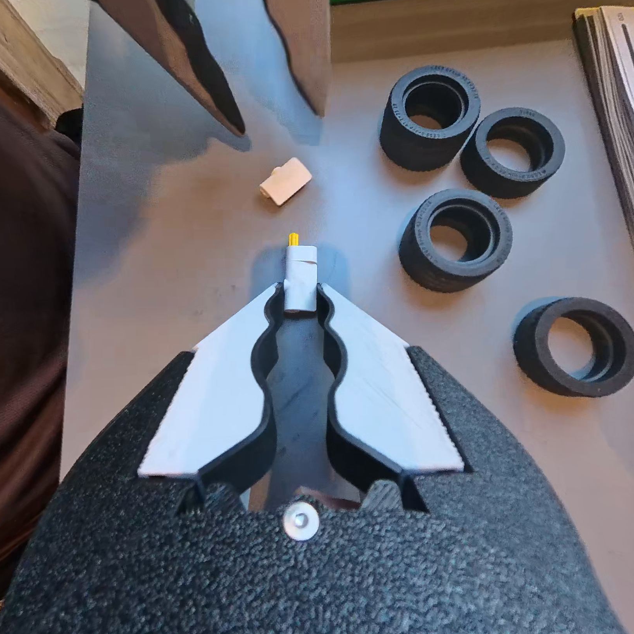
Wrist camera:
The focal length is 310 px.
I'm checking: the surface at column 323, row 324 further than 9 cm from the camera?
yes
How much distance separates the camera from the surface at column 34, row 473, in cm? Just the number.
15.8
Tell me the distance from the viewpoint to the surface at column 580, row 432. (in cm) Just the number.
14.4
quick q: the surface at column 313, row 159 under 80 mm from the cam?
no
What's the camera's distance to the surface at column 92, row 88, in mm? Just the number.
182
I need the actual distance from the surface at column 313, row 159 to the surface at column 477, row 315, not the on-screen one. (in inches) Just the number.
4.7
